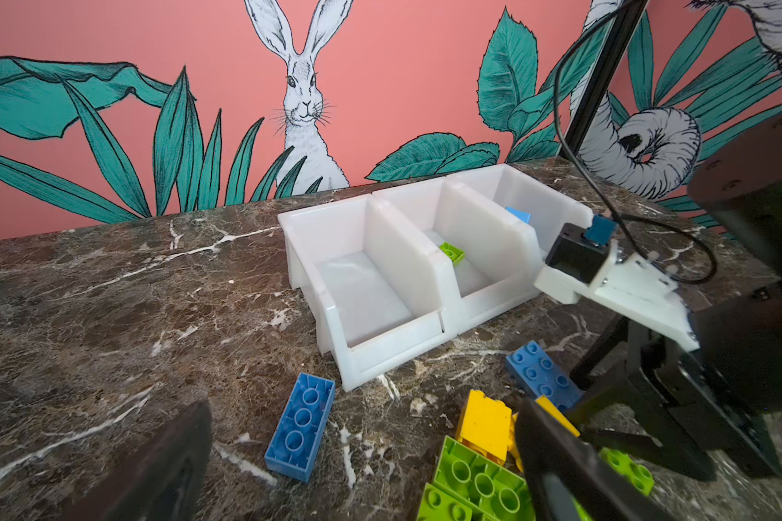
Query: If this picture were rotated 180 degrees, would the studs-up oblong blue lego at <541, 375> end up to the left or right of the upside-down blue lego at <301, 425>?
Result: Left
Query: For someone being photographed and looking back at this camera, is the studs-up oblong blue lego at <541, 375> on their left or right?
Result: Left
